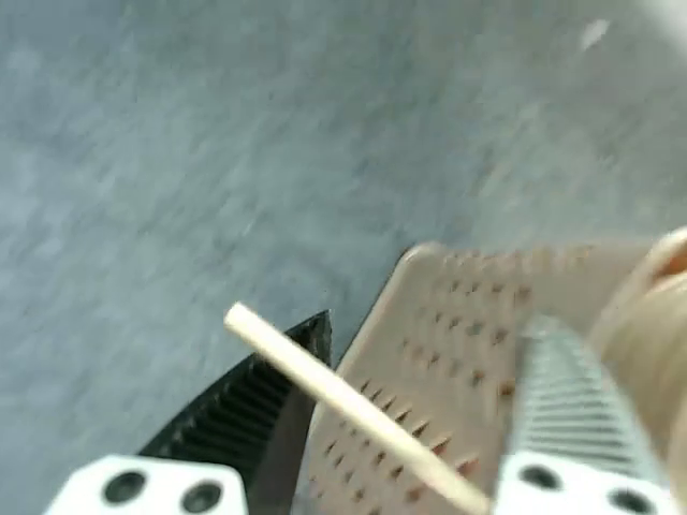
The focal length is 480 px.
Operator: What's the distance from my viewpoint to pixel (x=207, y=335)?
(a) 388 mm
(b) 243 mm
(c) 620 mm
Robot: b
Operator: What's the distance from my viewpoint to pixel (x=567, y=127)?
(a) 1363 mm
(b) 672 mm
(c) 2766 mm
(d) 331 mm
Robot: d
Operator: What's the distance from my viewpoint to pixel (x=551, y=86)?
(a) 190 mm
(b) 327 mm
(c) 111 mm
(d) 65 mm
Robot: b
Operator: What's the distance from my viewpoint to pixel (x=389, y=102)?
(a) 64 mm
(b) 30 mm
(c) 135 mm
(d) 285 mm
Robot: d
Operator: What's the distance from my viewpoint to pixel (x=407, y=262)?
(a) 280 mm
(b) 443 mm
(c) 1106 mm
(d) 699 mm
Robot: a
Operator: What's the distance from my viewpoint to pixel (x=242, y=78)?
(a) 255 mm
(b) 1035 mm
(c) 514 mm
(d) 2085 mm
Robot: a
